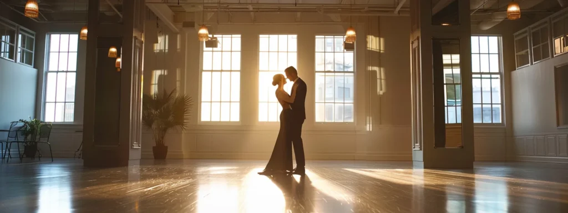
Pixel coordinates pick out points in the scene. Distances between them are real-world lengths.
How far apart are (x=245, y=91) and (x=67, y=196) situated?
9.98 m

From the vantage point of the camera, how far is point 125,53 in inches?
301

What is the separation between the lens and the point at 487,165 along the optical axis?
9.37 m

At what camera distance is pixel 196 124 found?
12.8 metres

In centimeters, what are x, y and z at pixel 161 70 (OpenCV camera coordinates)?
(-347, -103, 1270)

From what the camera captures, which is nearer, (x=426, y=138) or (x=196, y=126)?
(x=426, y=138)

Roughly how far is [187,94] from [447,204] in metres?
10.9

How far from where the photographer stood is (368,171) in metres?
6.49

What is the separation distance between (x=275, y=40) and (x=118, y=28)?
606 cm

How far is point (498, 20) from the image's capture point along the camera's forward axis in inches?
476

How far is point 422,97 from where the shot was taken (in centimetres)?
760

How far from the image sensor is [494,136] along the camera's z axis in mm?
12875

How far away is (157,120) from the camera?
11.8 metres

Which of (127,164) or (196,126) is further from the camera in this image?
(196,126)

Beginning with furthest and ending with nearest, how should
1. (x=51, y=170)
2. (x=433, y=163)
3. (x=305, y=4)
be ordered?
(x=305, y=4) > (x=433, y=163) > (x=51, y=170)

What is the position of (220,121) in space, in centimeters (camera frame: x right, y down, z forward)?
(-183, 42, 1295)

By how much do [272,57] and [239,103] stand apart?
164cm

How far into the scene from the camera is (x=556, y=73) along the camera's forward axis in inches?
440

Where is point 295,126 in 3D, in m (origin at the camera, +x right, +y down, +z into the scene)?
(0.15, 0.25, 5.50)

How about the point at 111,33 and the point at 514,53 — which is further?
the point at 514,53

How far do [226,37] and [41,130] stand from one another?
5.49 metres

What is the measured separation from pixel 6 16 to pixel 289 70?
10750mm

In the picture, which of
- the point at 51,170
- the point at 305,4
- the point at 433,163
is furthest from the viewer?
the point at 305,4
